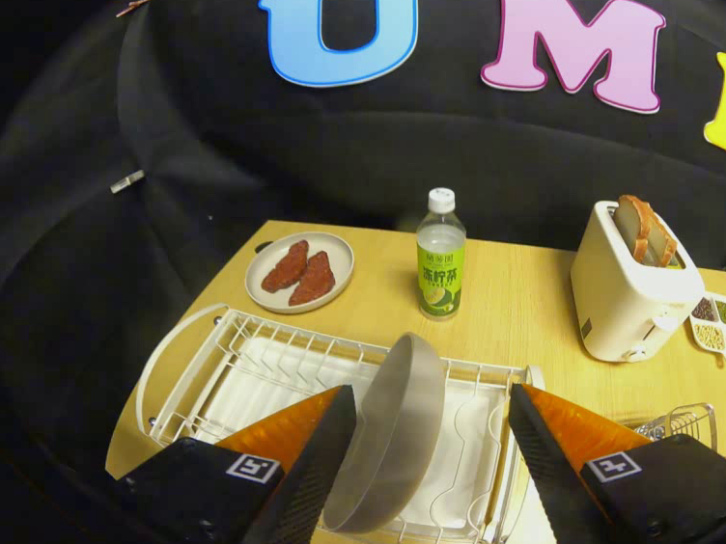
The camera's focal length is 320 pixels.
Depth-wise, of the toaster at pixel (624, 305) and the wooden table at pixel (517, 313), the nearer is the toaster.
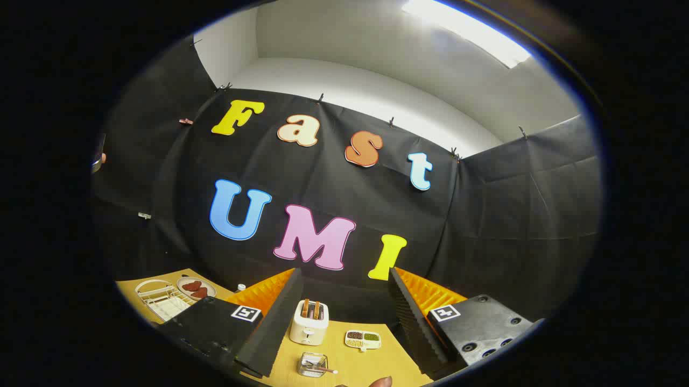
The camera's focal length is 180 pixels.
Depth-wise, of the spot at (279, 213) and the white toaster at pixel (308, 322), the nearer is the white toaster at pixel (308, 322).
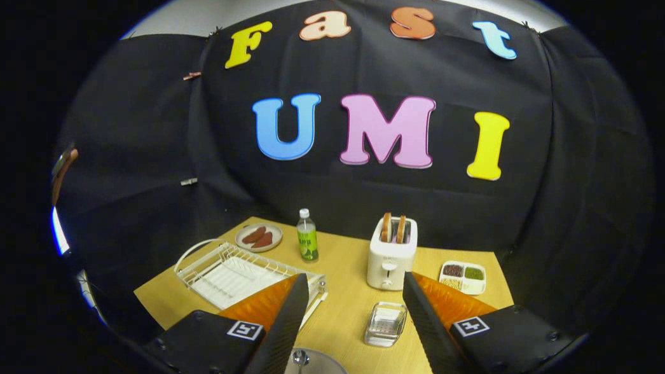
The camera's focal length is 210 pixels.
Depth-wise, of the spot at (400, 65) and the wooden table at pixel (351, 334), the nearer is the wooden table at pixel (351, 334).
